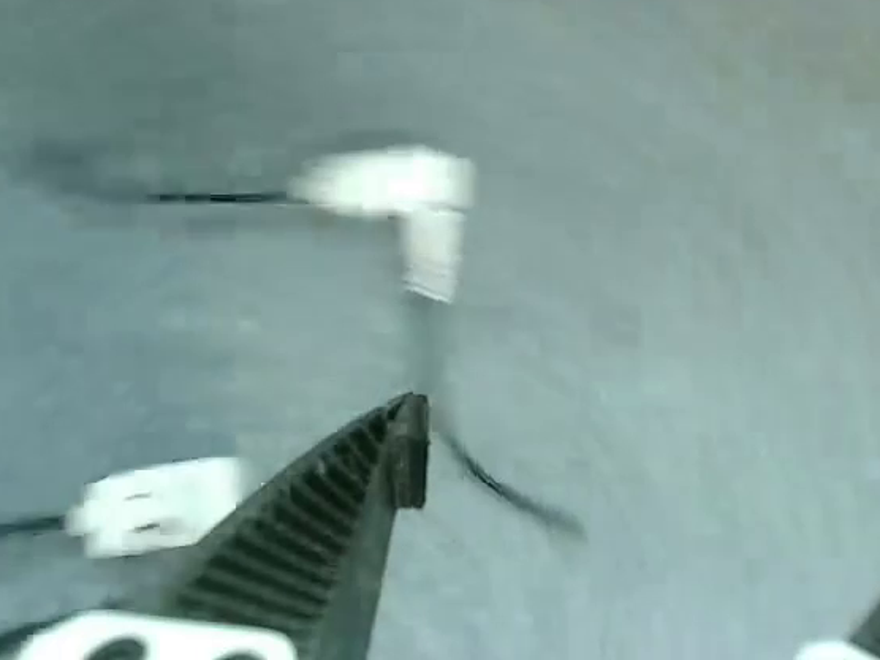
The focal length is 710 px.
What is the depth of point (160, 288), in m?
0.29
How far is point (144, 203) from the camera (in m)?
0.29
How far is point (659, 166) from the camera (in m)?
0.32
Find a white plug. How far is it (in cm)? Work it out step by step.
Location: (155, 508)
Opposite edges: (68, 524), (242, 492)
Apparent size = √((242 − 68)² + (524 − 492)²) = 177 px
Actual size ≈ 6.6 cm
Depth = focal length × actual size ÷ apparent size = 710 × 6.6 ÷ 177 = 26.5 cm
